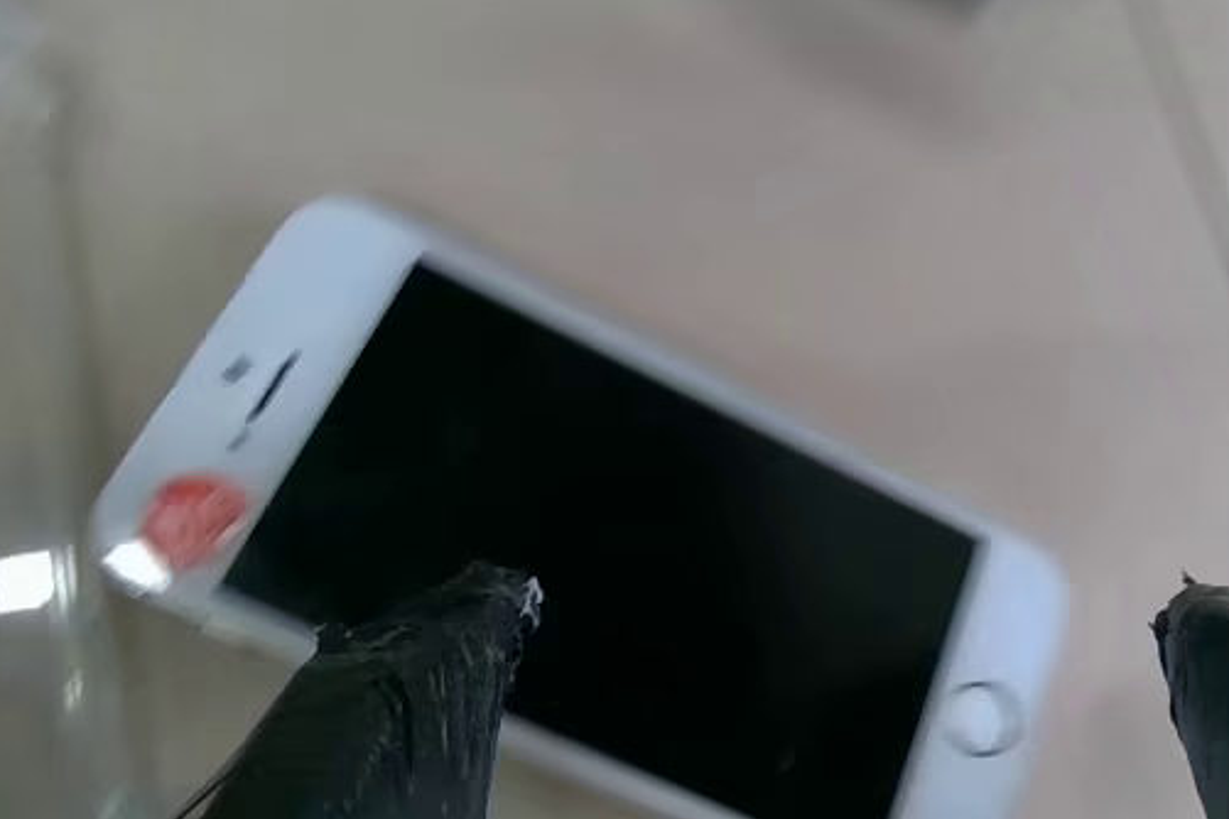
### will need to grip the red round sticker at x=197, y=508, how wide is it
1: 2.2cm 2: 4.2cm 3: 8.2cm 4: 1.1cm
4: 1.1cm

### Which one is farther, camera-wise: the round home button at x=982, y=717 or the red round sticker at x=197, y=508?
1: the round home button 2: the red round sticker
1: the round home button

